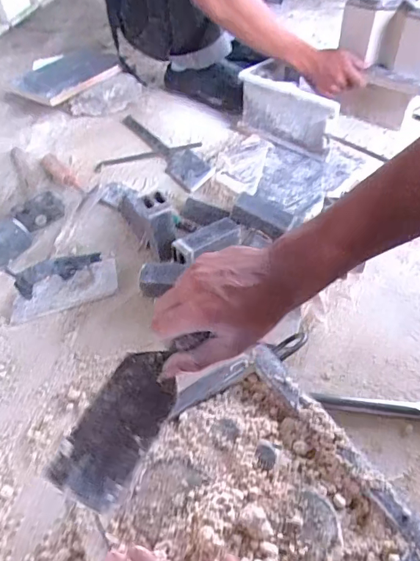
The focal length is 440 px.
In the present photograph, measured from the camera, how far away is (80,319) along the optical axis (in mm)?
674

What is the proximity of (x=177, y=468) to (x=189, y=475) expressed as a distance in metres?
0.01

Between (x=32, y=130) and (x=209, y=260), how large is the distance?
0.84m

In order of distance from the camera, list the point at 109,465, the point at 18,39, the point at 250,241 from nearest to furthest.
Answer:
the point at 109,465 → the point at 250,241 → the point at 18,39

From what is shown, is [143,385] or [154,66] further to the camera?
[154,66]

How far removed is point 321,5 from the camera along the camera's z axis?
1404 millimetres

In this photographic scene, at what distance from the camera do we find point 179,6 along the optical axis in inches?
31.96

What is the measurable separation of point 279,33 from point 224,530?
2.601 ft

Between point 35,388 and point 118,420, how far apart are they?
30.2cm

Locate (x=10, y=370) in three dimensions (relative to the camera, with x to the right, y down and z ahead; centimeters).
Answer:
(-28.5, 12.8, 63.1)

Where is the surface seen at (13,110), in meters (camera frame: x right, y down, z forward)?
(-0.484, -0.418, 1.086)

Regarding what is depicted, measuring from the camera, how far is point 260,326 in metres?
0.35

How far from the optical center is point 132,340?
0.64 m

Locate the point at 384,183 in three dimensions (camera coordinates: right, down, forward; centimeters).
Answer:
(13.9, -7.7, 35.2)

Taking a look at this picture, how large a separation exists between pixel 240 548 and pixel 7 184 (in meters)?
0.85

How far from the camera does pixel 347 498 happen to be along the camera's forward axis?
376 millimetres

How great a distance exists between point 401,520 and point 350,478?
0.05 m

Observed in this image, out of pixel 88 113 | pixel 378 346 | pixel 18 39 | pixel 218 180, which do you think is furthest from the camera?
pixel 18 39

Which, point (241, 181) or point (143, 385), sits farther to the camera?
point (241, 181)

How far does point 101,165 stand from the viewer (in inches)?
36.00

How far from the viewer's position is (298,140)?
869 millimetres

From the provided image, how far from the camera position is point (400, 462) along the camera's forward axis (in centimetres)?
50.6

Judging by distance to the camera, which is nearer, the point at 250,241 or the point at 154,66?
the point at 250,241
